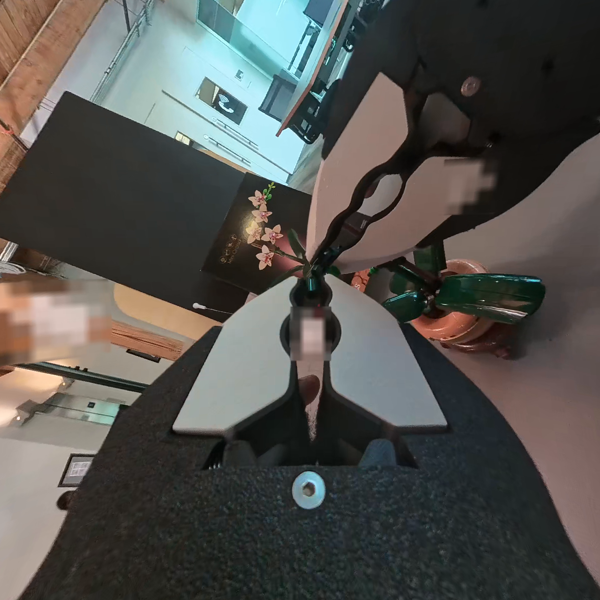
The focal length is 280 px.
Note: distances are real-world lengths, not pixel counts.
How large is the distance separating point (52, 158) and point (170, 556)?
0.670 m

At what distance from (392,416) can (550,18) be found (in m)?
0.132

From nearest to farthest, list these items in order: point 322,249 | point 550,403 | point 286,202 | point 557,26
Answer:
point 557,26 → point 322,249 → point 550,403 → point 286,202

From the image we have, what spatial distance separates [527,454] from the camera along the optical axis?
57 mm

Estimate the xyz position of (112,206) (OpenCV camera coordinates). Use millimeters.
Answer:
(-326, -165, 499)

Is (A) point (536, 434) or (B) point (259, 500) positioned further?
(A) point (536, 434)

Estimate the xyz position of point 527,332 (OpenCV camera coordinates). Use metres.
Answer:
(0.206, 0.029, 0.243)

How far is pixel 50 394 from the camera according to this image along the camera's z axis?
5.158 metres

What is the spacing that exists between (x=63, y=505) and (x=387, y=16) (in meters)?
5.201

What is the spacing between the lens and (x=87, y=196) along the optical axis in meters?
0.495

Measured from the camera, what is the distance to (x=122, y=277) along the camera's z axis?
49.3 cm

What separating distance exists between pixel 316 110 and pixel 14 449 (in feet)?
18.268

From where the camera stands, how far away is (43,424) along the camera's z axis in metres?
4.271

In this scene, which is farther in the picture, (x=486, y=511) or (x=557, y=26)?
(x=557, y=26)

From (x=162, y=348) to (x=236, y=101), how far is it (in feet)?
14.867

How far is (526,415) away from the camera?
22.1 centimetres

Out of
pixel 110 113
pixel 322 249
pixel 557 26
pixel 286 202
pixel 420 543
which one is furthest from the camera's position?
pixel 110 113

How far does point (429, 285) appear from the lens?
235 mm

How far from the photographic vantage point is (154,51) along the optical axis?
4.348 meters

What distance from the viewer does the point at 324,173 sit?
0.442ft

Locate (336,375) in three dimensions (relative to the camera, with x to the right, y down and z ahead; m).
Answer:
(0.010, 0.021, 0.076)
